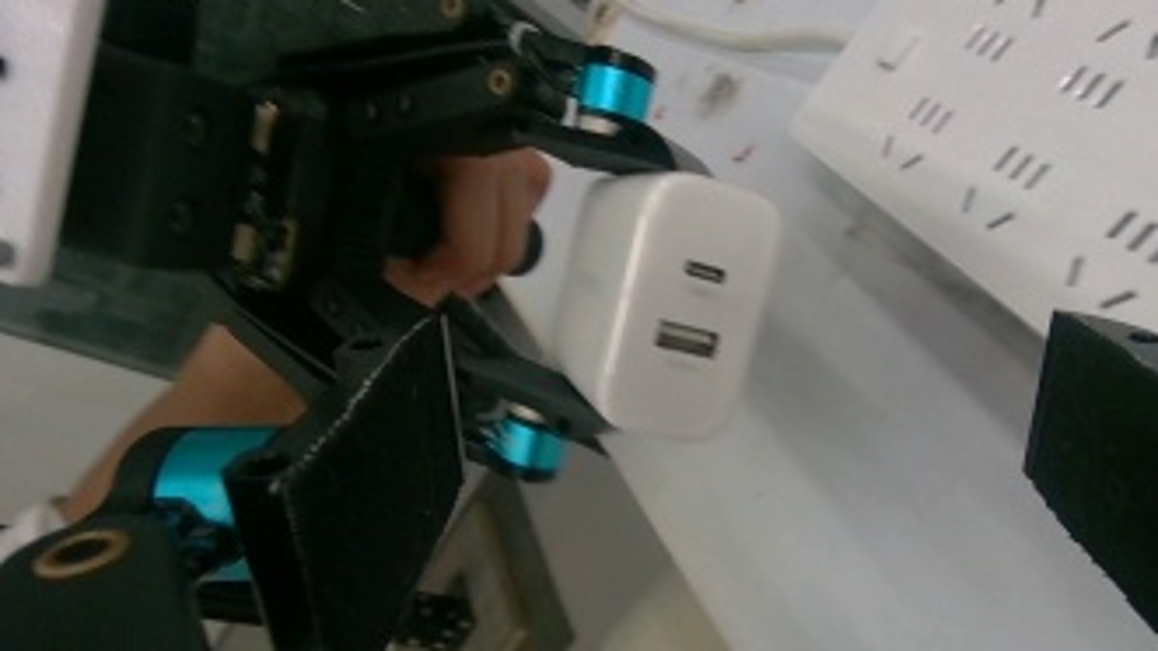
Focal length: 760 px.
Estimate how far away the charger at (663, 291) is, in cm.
13.4
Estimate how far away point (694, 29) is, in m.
0.417
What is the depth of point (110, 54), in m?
0.148
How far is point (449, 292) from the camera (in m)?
0.208
